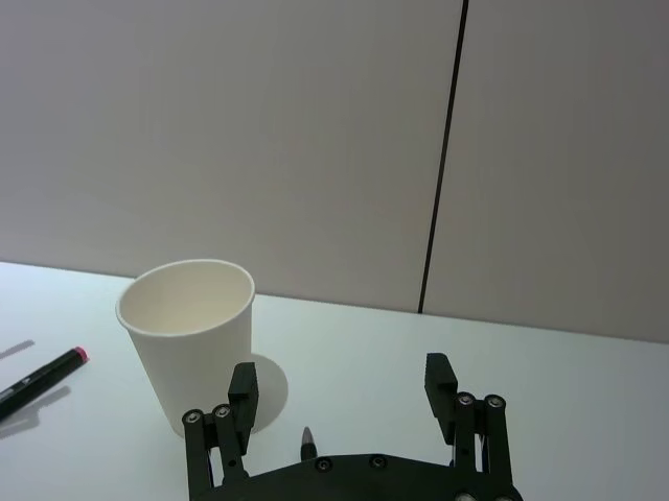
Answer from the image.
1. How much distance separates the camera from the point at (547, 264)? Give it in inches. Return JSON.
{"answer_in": 14.6}
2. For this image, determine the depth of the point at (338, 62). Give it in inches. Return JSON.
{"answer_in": 12.8}
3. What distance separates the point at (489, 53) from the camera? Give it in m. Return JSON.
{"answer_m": 0.300}
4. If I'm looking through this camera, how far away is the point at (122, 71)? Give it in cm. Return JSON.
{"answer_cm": 36.9}
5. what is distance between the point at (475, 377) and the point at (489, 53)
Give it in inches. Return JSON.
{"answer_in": 10.4}
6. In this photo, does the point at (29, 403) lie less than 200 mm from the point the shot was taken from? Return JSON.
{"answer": false}
